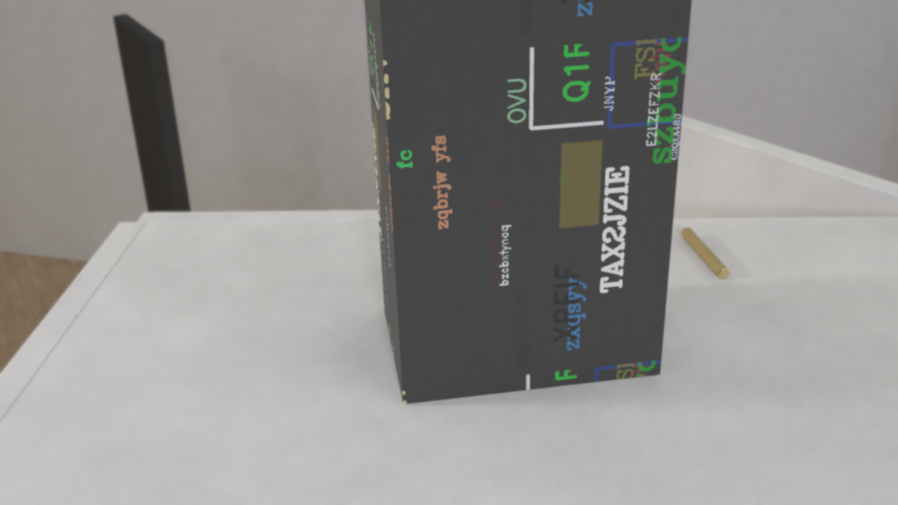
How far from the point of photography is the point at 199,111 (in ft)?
11.160

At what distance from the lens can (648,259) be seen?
347mm

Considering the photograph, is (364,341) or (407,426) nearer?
(407,426)

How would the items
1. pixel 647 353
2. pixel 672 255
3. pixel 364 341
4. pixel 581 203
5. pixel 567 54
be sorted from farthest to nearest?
pixel 672 255 > pixel 364 341 > pixel 647 353 > pixel 581 203 > pixel 567 54

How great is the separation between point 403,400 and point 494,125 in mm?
108

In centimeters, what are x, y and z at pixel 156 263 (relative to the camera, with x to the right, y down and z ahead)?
(-13.9, 0.5, 46.6)

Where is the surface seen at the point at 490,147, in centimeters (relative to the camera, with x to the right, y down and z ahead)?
(1.4, -3.4, 31.8)

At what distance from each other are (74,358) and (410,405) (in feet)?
0.463

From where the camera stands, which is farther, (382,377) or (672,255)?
(672,255)

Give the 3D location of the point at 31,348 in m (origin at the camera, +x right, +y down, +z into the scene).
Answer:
(-0.169, 0.039, 0.399)

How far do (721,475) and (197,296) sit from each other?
23.8cm

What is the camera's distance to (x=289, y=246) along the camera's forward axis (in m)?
0.478

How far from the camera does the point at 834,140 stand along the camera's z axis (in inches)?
112.16

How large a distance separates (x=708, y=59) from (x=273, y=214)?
2.540m

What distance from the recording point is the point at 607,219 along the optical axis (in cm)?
33.7

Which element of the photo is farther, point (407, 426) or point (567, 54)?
point (407, 426)

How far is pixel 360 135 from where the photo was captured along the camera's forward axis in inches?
128.66

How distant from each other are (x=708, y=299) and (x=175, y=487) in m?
0.232

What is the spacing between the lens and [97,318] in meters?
0.420

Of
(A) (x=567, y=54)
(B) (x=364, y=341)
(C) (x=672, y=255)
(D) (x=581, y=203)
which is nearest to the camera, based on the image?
(A) (x=567, y=54)

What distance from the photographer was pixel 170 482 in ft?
1.059

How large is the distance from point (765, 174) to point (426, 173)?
32.4 cm

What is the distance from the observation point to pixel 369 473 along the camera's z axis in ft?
1.065
